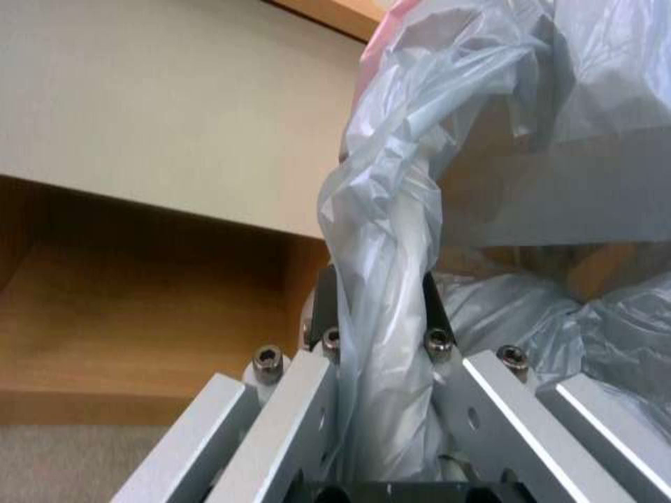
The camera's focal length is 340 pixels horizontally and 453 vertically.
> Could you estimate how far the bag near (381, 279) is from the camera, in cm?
approx. 10.3 cm
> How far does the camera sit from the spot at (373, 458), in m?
approx. 0.096 m
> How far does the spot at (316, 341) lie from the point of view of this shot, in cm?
approx. 10.8 cm
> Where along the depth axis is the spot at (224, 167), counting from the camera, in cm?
approx. 28.0 cm
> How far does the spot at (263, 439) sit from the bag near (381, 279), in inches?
approx. 1.9 in
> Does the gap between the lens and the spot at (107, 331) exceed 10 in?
yes
